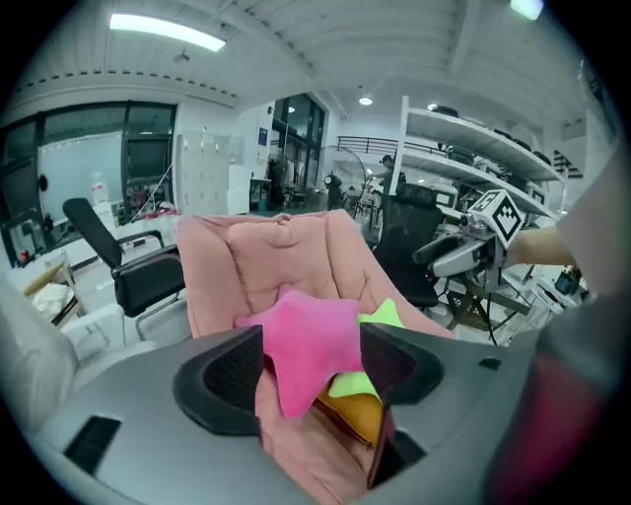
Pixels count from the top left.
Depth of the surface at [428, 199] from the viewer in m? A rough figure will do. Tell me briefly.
Roughly 0.98 m from the viewpoint.
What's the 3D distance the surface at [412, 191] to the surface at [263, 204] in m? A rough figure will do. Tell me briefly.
Looks like 3.20 m.
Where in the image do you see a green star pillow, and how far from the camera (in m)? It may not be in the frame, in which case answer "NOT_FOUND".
[386, 317], 0.44 m
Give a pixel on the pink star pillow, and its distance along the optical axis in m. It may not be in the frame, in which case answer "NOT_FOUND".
[311, 340], 0.26 m
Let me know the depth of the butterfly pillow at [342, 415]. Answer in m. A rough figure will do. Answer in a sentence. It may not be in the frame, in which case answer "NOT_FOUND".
NOT_FOUND
